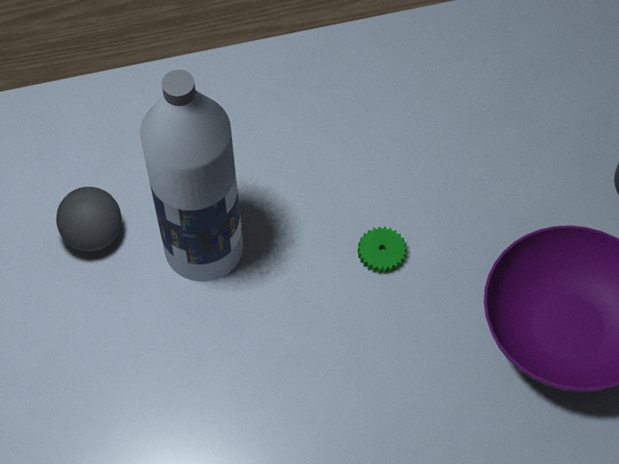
Measured in 3D, the distance from the gear @ (384,257) to the bowl @ (559,307) is 20 cm.
The ball is roughly 7 cm across.
From the look of it, the gear is 146 cm from the camera.
The true width of the gear is 5 cm.
